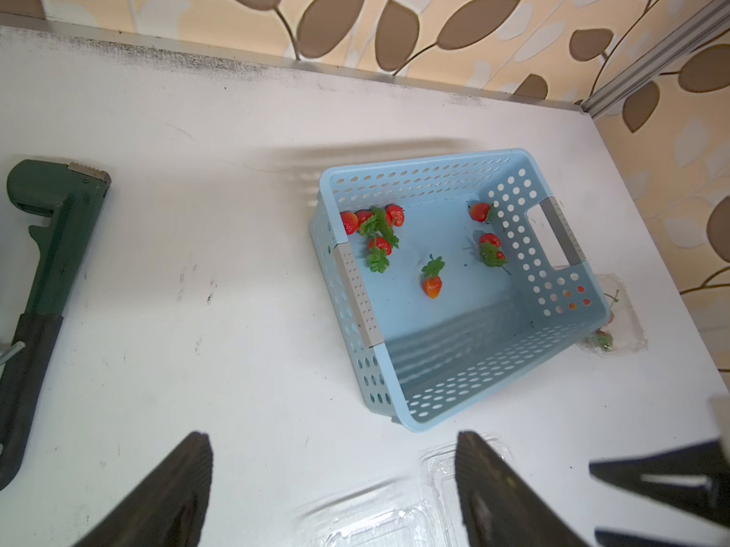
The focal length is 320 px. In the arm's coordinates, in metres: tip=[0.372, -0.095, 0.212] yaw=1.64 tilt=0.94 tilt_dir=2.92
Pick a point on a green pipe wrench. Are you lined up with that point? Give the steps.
Green pipe wrench: at (38, 300)
Going straight down, the gripper lands at: (248, 428)
Offset right in the picture ≈ -0.160 m
Offset up in the picture ≈ 0.081 m
Picture right, in the arm's axes = (cos(yaw), sin(yaw)) = (cos(1.64), sin(1.64)) = (-0.069, 0.998)
Picture up, in the arm's axes = (-sin(yaw), cos(yaw)) = (-0.998, -0.069)
Move = offset right * picture right + offset up * picture up = -0.160 * (-0.069, 0.998) + 0.081 * (-0.998, -0.069) = (-0.070, -0.165) m
Target = tip + move = (0.372, -0.095) + (-0.070, -0.165) = (0.302, -0.260) m
Distance to move = sqrt((-0.070)^2 + (-0.165)^2) = 0.179 m
Lined up (within 0.02 m)? 0.179 >= 0.02, so no
